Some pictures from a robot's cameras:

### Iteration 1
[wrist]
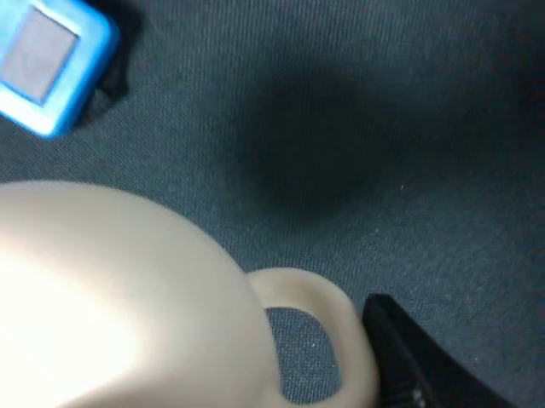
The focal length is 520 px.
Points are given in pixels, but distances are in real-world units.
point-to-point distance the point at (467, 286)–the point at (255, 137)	0.132 meters
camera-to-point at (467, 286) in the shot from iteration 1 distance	0.265 meters

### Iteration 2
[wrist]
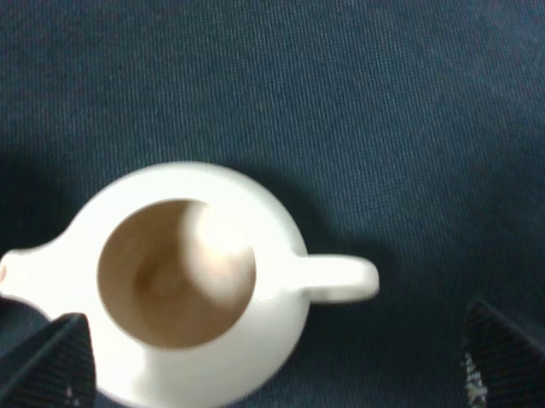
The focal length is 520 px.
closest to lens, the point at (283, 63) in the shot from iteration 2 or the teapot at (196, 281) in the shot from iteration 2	the teapot at (196, 281) in the shot from iteration 2
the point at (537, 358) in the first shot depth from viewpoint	0.280 meters
